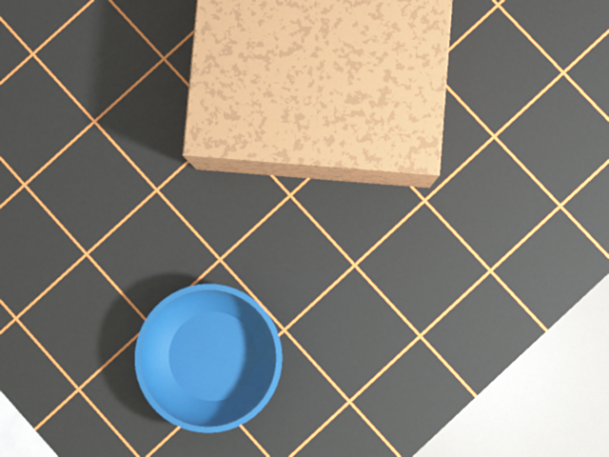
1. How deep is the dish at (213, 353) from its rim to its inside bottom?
2 cm
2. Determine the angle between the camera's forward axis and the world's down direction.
5 degrees
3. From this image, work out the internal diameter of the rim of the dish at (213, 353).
7 cm
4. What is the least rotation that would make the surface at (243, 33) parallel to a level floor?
0 degrees
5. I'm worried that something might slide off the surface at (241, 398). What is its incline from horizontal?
42 degrees
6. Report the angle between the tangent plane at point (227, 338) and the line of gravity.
90 degrees
